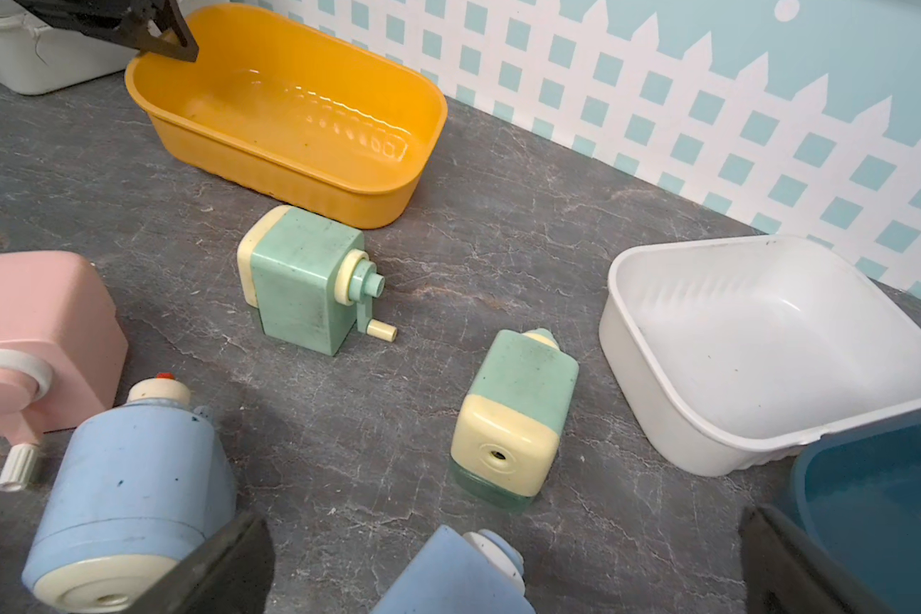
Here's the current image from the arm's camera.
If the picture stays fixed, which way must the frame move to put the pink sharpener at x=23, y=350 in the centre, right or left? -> Left.
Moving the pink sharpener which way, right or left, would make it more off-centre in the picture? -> Left.
